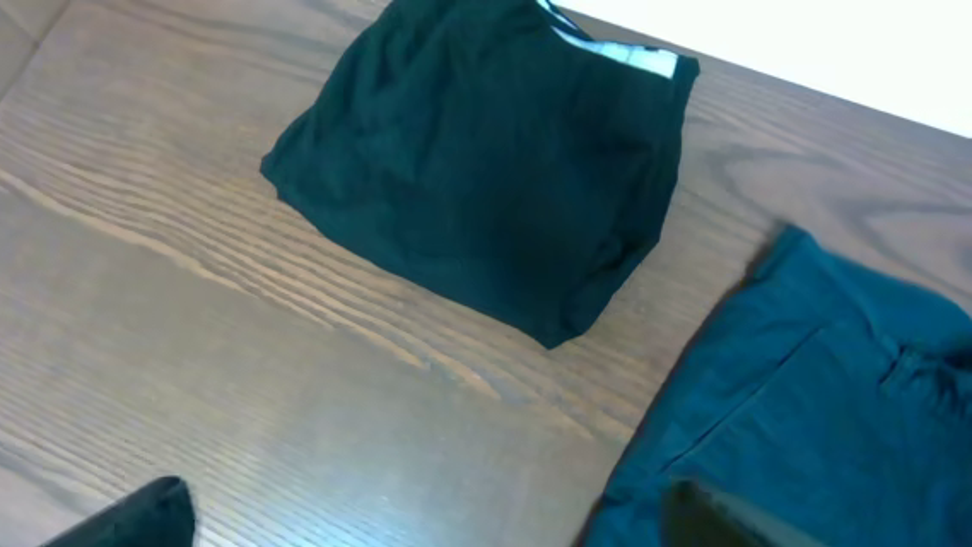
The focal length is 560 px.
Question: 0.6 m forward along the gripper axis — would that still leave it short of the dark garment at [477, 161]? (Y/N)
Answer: N.

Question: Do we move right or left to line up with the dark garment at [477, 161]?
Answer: The dark garment at [477, 161]? right.

